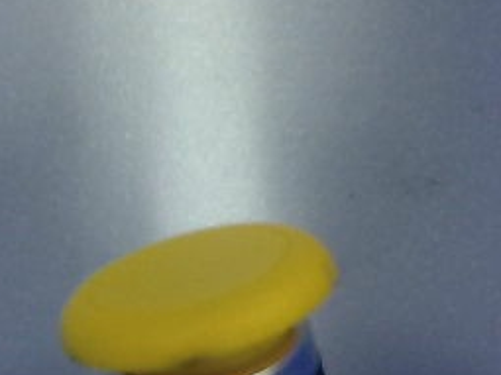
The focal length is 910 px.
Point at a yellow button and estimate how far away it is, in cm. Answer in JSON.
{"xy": [195, 305], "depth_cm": 13.5}
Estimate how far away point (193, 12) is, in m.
0.177
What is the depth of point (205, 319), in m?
0.133
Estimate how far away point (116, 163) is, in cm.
18.1
